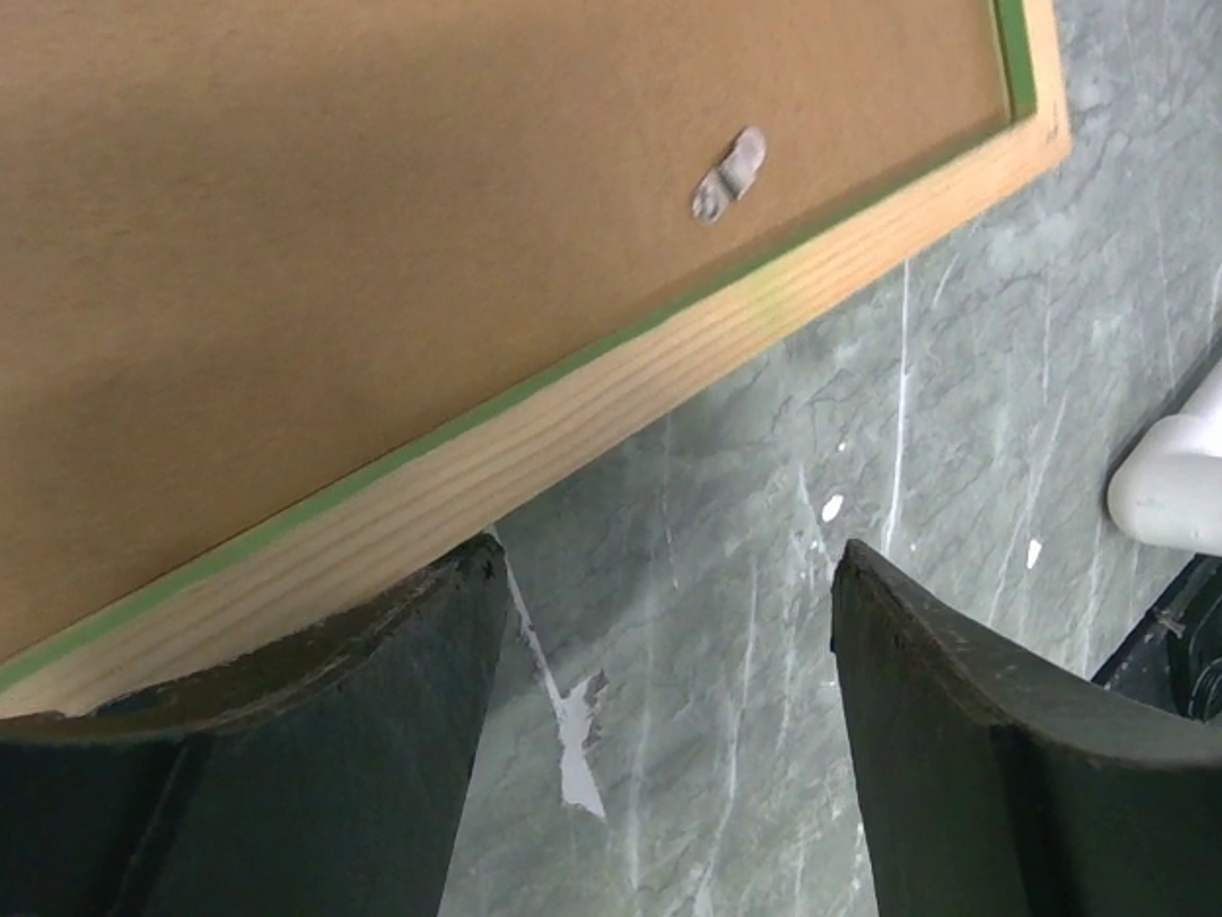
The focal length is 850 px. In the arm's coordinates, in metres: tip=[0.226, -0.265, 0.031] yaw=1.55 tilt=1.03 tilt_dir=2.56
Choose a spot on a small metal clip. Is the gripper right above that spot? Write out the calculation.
Small metal clip: at (727, 177)
Spot straight below the gripper: (590, 533)
Gap right in the picture ≈ 0.023 m
Gap up in the picture ≈ 0.069 m
Picture right, in the arm's axes = (cos(yaw), sin(yaw)) = (cos(1.55), sin(1.55)) = (0.021, 1.000)
Picture up, in the arm's axes = (-sin(yaw), cos(yaw)) = (-1.000, 0.021)
Move = gap right × picture right + gap up × picture up = 0.023 × (0.021, 1.000) + 0.069 × (-1.000, 0.021) = (-0.069, 0.024) m
New position = tip + move = (0.226, -0.265) + (-0.069, 0.024) = (0.157, -0.241) m
Length of the move = √((-0.069)² + 0.024²) = 0.073 m
Lined up (within 0.02 m)? 0.073 ≥ 0.02, so no
